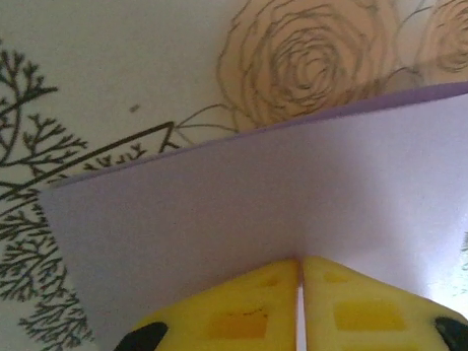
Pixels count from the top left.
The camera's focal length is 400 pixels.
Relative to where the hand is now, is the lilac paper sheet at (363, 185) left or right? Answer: right
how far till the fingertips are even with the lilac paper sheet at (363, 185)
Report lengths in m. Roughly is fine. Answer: 0.01
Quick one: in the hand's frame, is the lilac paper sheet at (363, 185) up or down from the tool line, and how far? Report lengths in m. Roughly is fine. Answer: 0.02 up
